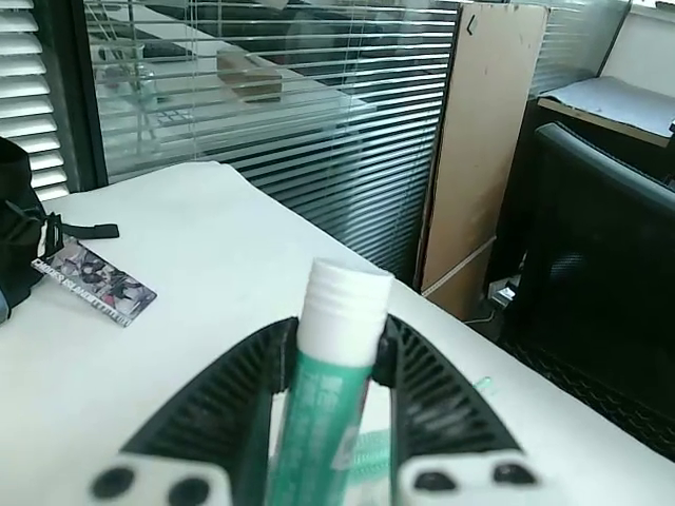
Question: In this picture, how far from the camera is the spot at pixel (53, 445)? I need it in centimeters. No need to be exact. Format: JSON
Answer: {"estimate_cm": 33}

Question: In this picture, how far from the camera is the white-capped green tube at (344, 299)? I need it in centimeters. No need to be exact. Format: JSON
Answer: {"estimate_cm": 12}

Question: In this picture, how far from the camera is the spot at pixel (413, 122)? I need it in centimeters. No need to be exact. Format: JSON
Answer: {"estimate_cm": 107}

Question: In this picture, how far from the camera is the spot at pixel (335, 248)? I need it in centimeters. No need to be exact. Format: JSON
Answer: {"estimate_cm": 58}

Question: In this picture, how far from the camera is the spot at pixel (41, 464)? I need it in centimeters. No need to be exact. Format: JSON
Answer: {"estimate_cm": 32}

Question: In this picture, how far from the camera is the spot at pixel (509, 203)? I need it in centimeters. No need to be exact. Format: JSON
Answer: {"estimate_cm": 148}

